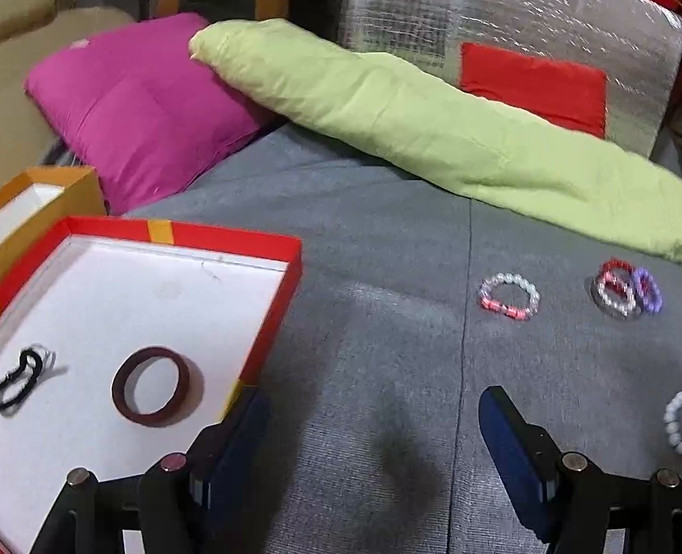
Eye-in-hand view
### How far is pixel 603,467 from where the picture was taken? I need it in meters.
About 0.138 m from the camera.

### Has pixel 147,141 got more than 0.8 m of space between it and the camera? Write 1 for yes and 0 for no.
0

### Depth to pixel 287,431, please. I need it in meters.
Roughly 0.164 m from the viewpoint.

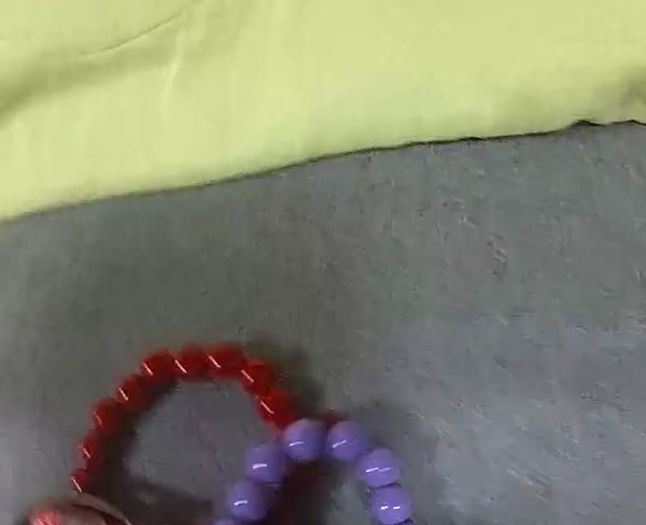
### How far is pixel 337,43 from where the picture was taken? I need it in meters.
About 0.165 m from the camera.

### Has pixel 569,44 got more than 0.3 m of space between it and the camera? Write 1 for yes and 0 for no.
0

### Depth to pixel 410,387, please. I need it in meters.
Roughly 0.135 m from the viewpoint.

